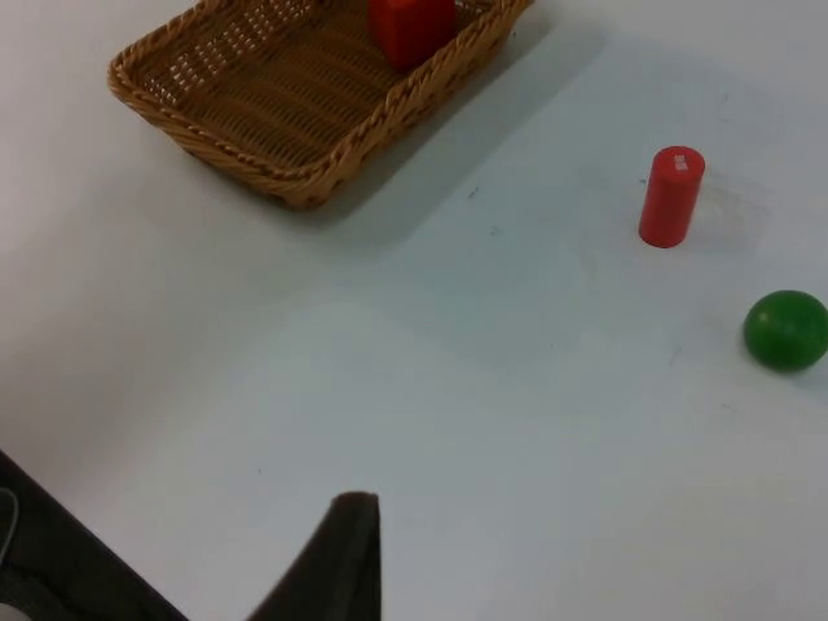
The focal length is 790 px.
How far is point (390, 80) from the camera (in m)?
0.603
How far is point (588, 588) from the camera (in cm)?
38.0
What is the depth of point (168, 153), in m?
0.589
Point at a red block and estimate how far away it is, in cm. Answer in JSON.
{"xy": [409, 29], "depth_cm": 57.7}
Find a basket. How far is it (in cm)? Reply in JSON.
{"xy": [277, 91], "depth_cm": 60.4}
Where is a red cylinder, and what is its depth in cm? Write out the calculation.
Location: (677, 174)
Edges: (661, 246), (683, 146)
Size in the image = √((683 − 661)² + (246 − 146)²) = 102 px
Real size ≈ 6.4 cm
Distance = focal length × real size ÷ size in the image = 790 × 6.4 ÷ 102 = 49.6 cm
